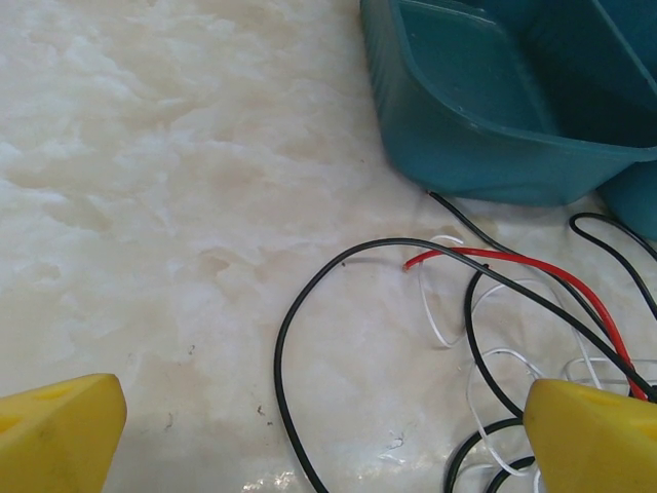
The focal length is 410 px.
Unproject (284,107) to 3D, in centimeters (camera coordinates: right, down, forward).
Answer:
(-2.3, -8.8, 25.0)

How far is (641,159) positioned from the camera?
0.198 metres

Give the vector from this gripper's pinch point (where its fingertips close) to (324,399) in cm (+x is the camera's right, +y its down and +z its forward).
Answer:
(0.1, 2.7, 7.3)

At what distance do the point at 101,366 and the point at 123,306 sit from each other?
0.97 inches

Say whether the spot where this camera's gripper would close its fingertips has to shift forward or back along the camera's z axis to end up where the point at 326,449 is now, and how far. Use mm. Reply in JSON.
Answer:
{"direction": "forward", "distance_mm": 64}

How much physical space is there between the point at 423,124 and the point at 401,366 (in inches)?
4.56

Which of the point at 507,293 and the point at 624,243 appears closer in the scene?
the point at 507,293

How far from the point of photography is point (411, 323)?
0.195m

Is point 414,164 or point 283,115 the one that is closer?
point 414,164

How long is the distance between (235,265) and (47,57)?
165 mm

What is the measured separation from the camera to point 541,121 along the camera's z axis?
300 mm

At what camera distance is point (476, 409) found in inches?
7.14

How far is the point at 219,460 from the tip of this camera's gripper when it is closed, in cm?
7.8

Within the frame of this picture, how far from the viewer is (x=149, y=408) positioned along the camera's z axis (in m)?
0.149

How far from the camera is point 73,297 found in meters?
0.162

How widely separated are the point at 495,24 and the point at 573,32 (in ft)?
0.268

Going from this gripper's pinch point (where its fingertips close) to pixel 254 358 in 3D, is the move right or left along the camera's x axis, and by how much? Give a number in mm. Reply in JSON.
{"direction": "left", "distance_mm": 29}

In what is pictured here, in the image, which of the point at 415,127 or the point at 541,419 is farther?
the point at 415,127

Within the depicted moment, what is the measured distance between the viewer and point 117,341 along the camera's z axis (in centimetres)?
15.8

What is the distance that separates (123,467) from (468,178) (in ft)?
0.660

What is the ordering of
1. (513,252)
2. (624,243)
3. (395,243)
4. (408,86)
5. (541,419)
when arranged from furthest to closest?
(624,243), (513,252), (395,243), (408,86), (541,419)

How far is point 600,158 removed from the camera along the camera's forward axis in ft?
0.642

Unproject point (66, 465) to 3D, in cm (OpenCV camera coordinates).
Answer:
(-4.8, 4.0, 7.5)

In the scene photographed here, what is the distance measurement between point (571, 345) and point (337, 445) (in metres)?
0.140

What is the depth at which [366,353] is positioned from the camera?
0.597ft

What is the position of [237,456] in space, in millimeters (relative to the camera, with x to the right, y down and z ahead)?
(-31, 76, 149)

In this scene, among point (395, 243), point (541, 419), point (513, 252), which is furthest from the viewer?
point (513, 252)
